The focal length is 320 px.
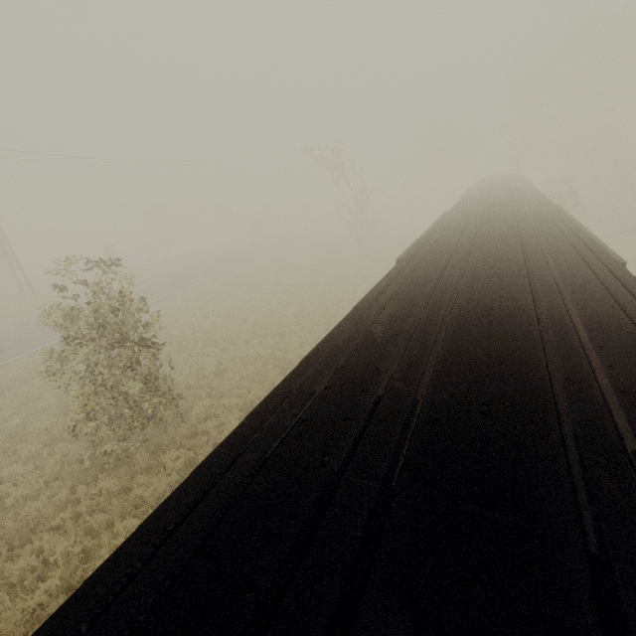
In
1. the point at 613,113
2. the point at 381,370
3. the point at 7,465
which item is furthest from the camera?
the point at 613,113

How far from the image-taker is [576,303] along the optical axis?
3.50 m

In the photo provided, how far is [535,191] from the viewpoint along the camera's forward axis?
1495cm

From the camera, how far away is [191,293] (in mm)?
24453

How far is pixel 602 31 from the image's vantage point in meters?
28.6

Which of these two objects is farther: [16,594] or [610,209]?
[610,209]

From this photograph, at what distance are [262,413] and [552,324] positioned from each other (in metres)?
2.83

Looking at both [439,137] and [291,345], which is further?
[439,137]

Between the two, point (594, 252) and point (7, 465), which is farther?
point (7, 465)

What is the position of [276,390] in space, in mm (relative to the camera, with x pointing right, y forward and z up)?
(-379, 2920, -662)

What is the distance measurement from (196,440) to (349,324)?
307 inches

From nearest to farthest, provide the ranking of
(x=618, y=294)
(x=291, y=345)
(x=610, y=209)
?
(x=618, y=294), (x=291, y=345), (x=610, y=209)

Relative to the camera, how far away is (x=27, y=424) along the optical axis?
11.6 metres

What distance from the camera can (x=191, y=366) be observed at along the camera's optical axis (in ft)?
47.2

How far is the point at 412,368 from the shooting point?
2656mm

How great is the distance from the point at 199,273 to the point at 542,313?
29356mm
